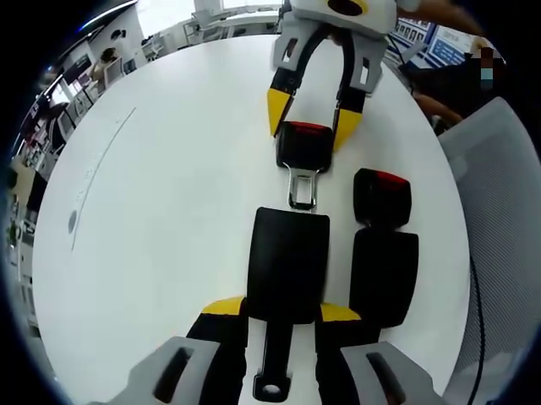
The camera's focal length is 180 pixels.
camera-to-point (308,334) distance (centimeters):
11.6
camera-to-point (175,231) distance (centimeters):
14.2
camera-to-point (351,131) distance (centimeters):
14.7
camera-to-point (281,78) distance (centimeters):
12.9
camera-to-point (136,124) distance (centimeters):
19.8
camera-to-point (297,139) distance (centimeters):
14.8
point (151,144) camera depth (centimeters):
17.8
